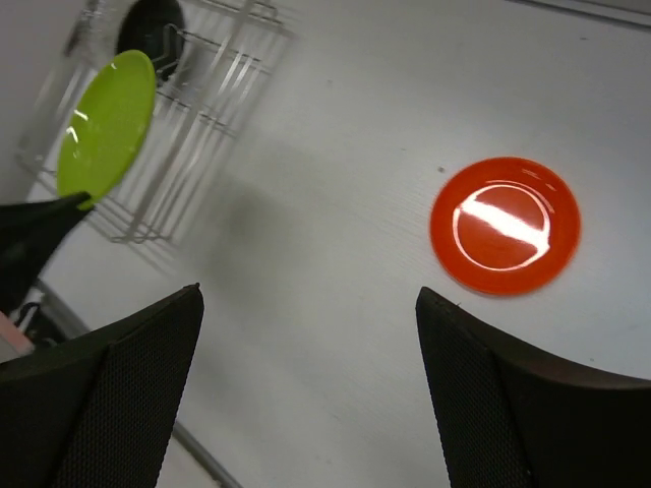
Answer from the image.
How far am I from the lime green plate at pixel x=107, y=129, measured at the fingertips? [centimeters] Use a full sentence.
The lime green plate at pixel x=107, y=129 lies roughly 31.9 cm from the fingertips.
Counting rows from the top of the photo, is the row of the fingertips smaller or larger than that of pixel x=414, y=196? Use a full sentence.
The row number is larger for the fingertips.
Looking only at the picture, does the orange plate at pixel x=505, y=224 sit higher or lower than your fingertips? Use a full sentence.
In the picture, the orange plate at pixel x=505, y=224 appears higher than the fingertips.
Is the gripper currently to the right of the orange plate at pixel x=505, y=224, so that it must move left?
No
